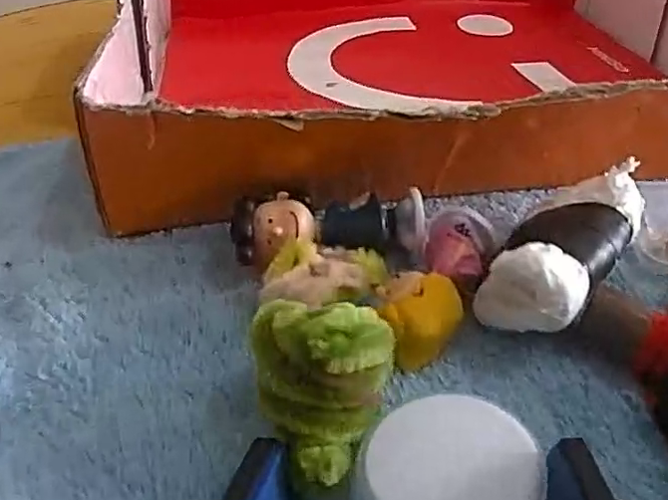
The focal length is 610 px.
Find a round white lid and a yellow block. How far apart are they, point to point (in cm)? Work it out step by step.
Round white lid: at (452, 483), depth ≈ 11.2 cm
Yellow block: at (423, 313), depth ≈ 13.8 cm
Offset in the image plane ≈ 3.2 cm
Depth offset = 13.8 − 11.2 = 2.6 cm
Distance = √(offset in the image plane² + depth offset²) = √(3.2² + 2.6²) = 4.1 cm
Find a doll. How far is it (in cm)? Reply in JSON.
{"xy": [281, 228], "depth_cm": 15.7}
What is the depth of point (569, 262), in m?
0.139
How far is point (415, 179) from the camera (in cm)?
17.8
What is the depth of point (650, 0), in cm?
30.5
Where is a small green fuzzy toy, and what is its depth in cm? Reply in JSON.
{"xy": [319, 378], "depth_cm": 11.1}
